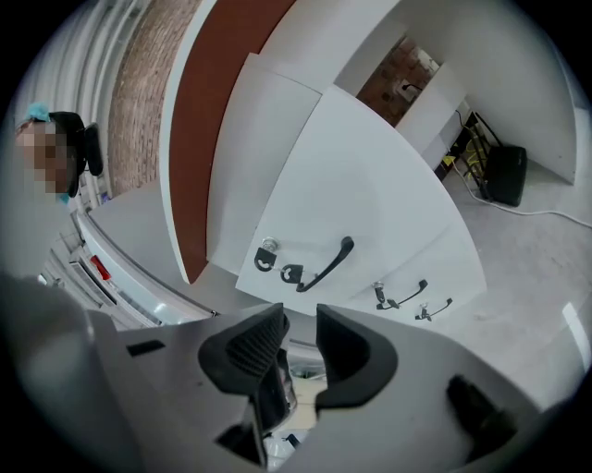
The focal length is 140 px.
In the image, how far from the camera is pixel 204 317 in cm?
36.2

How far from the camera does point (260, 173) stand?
0.134 metres

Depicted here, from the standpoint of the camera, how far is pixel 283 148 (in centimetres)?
11.7

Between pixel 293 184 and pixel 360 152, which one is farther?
pixel 293 184

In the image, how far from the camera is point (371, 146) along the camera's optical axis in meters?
0.090

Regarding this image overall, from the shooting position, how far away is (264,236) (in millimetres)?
154

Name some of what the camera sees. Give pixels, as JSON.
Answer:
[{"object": "black router", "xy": [504, 176]}]

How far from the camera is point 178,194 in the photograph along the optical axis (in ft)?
0.344

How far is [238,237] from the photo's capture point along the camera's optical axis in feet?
0.654

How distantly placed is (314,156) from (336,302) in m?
0.228

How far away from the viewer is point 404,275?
18.0 centimetres

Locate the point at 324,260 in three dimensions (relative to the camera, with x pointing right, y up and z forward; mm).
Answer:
(30, -29, 162)

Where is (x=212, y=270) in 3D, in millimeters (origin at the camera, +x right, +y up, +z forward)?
(-345, -136, 501)

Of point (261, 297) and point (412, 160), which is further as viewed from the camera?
point (261, 297)

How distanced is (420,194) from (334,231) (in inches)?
3.59

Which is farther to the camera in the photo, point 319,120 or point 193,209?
point 193,209

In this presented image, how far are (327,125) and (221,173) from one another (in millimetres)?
119

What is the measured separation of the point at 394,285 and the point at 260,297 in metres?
0.242
